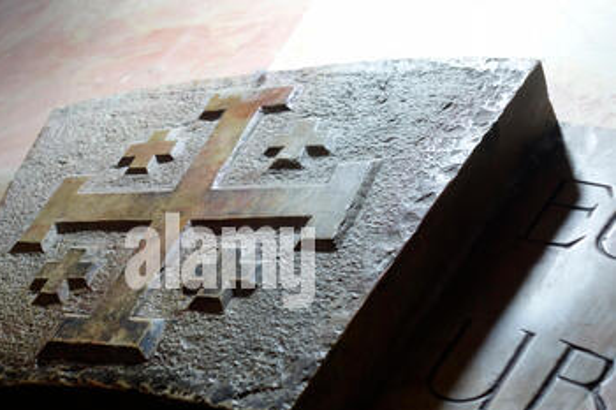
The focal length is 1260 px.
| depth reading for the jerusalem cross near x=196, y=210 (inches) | 31.4 |
